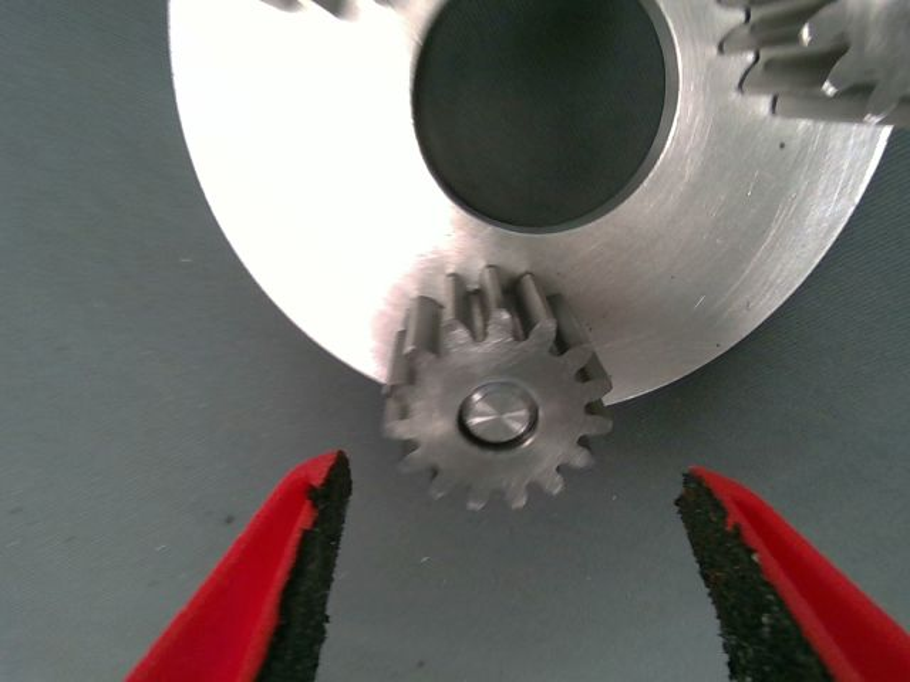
For this image, determine the depth of the gear at <498, 387>. (in m) A rough figure will do.
=> About 0.10 metres.
The gear at <498, 387>: how wide? (in m) A rough figure will do.
=> About 0.04 metres.
